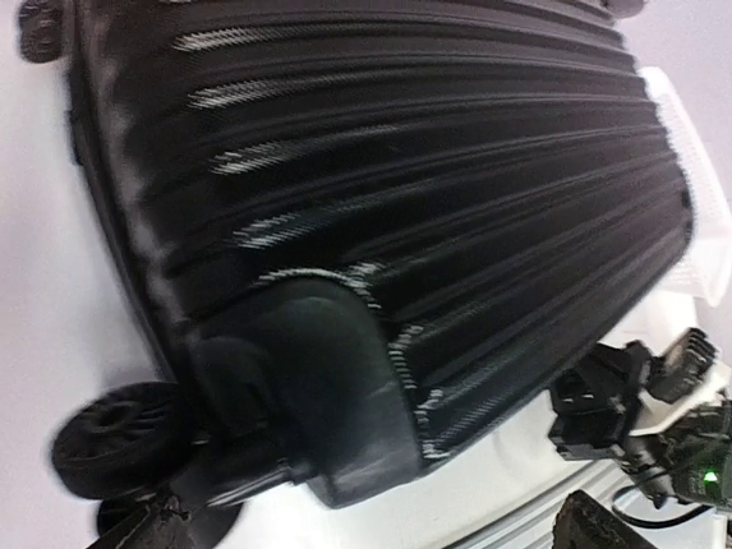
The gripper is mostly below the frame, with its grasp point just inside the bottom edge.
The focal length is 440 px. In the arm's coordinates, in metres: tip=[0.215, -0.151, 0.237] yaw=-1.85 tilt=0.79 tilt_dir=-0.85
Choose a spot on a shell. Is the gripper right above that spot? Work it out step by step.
Shell: pixel (426, 192)
Going straight down, the gripper lands at: (333, 501)
Error right in the picture ≈ 0.024 m
Error up in the picture ≈ 0.091 m
Picture right, in the arm's axes = (cos(yaw), sin(yaw)) = (cos(-1.85), sin(-1.85)) = (-0.276, -0.961)
Picture up, in the arm's axes = (-sin(yaw), cos(yaw)) = (0.961, -0.276)
Move = error right × picture right + error up × picture up = 0.024 × (-0.276, -0.961) + 0.091 × (0.961, -0.276) = (0.081, -0.048) m
Goal = tip + move = (0.215, -0.151) + (0.081, -0.048) = (0.296, -0.199) m
Distance to move = √(0.081² + (-0.048)²) = 0.094 m
Lined up (within 0.02 m)? 0.094 ≥ 0.02, so no
